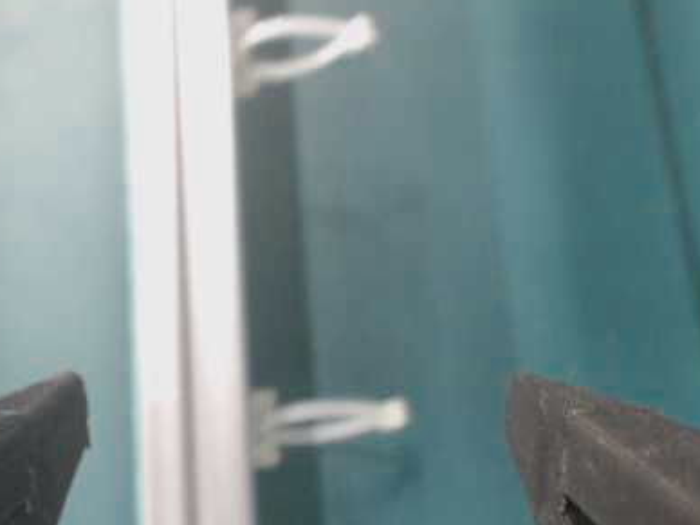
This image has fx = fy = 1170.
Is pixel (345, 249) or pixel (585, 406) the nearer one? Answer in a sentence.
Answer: Pixel (585, 406) is nearer the lens.
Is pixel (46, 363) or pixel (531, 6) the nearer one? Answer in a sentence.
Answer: Pixel (46, 363) is nearer the lens.
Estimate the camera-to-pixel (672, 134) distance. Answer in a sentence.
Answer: The depth is 16.8 in.
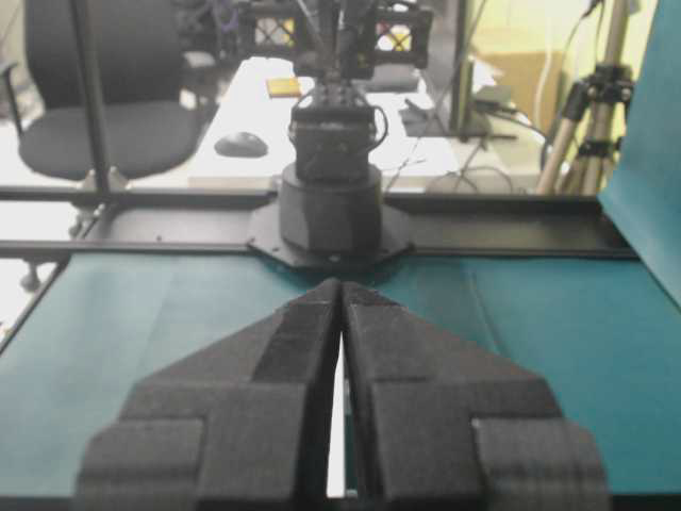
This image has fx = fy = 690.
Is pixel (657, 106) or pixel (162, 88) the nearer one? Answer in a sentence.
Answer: Pixel (657, 106) is nearer the lens.
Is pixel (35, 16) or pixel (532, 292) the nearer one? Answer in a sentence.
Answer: Pixel (532, 292) is nearer the lens.
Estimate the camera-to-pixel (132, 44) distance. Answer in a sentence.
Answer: The depth is 86.4 in.
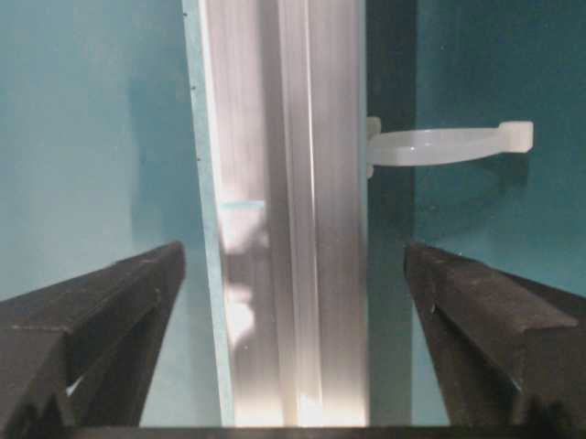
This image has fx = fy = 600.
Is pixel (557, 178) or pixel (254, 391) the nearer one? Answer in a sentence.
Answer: Pixel (254, 391) is nearer the lens.
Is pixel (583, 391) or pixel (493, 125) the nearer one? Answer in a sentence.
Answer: Pixel (583, 391) is nearer the lens.
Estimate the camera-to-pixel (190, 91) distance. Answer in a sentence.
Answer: The depth is 6.3 in.
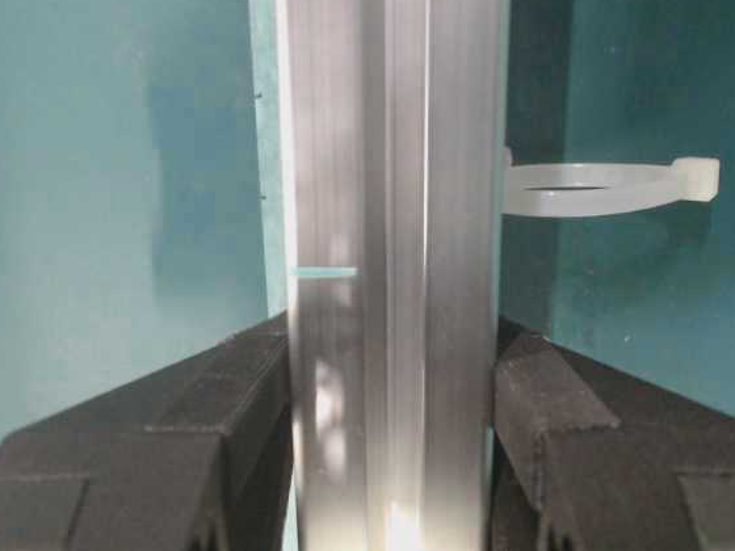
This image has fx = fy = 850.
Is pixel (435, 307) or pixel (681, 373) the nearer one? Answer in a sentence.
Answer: Pixel (435, 307) is nearer the lens.
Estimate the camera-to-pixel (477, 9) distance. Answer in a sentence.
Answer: The depth is 4.6 in.
